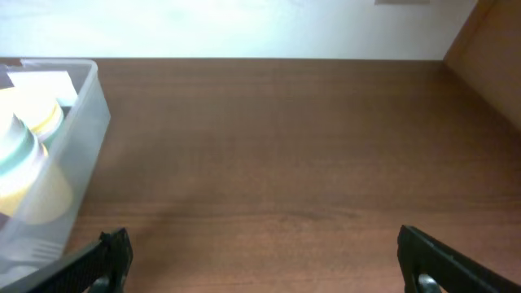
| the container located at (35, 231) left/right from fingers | 22.0 cm left |
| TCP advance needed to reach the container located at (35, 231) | 12.5 cm |
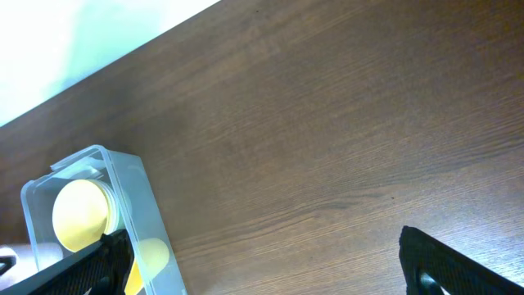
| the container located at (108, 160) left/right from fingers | 23.7 cm left |
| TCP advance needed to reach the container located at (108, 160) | 29.1 cm |
